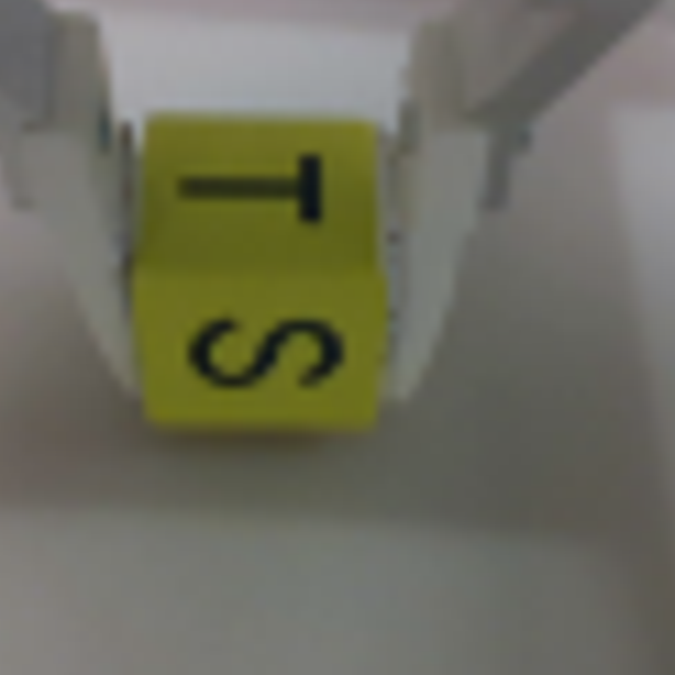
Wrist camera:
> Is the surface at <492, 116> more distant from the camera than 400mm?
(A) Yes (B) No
B
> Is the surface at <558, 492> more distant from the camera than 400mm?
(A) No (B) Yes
A
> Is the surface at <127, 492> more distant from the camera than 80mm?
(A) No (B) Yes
B
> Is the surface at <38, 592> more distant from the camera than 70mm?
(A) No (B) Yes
B
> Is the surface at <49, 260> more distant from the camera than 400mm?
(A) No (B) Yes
A
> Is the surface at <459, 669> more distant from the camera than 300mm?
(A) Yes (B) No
B
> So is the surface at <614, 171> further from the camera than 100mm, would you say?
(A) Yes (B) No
A
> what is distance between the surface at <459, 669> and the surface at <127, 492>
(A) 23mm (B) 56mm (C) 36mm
B
